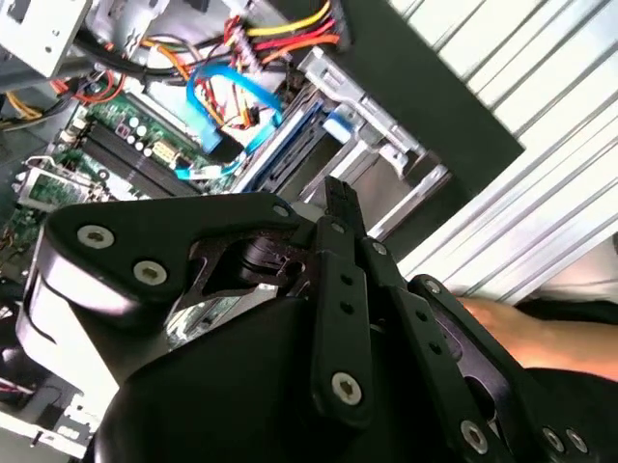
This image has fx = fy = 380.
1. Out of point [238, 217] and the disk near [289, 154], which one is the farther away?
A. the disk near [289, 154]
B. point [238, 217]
A.
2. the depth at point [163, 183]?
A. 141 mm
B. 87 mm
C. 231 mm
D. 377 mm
D.
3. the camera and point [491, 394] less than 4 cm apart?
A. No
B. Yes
A.
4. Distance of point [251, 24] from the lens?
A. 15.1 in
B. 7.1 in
B.
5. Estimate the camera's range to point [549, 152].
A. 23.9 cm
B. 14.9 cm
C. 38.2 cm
C.
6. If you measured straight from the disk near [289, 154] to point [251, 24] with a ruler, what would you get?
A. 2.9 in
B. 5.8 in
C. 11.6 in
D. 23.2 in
A.
